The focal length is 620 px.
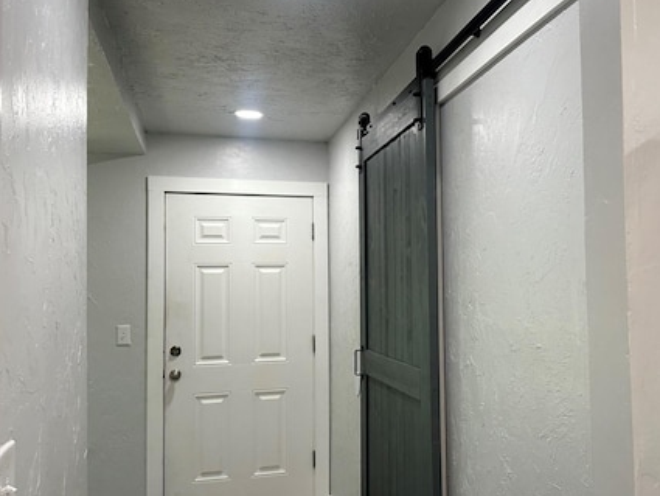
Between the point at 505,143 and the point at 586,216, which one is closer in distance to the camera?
the point at 586,216

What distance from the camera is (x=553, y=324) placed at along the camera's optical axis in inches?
53.6

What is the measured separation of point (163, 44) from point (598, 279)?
1963 millimetres

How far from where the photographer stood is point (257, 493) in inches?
151

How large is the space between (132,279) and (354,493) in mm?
1752

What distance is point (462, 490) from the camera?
1867 mm

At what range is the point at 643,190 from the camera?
34.2 inches

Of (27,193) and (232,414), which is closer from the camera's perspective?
(27,193)

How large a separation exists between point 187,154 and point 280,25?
5.90ft

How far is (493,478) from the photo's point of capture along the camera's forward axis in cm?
166

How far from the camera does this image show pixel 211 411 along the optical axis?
3.80m

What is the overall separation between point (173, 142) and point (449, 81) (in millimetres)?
2295

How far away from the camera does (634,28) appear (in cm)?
88

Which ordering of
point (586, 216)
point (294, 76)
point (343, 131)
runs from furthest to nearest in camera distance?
point (343, 131) → point (294, 76) → point (586, 216)

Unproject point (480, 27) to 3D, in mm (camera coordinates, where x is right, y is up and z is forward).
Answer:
(412, 601, 1673)

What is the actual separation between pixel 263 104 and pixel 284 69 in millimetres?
554

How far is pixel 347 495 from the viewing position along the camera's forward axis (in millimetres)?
3453

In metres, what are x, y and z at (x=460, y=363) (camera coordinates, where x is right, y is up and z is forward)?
(0.40, -0.35, 1.89)

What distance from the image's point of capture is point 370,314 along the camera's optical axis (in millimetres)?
2750

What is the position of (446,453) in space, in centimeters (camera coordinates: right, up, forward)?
(38, -66, 198)

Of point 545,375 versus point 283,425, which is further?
point 283,425

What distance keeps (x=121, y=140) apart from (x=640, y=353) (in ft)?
10.1

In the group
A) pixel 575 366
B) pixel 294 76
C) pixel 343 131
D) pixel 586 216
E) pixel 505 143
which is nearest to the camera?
pixel 586 216
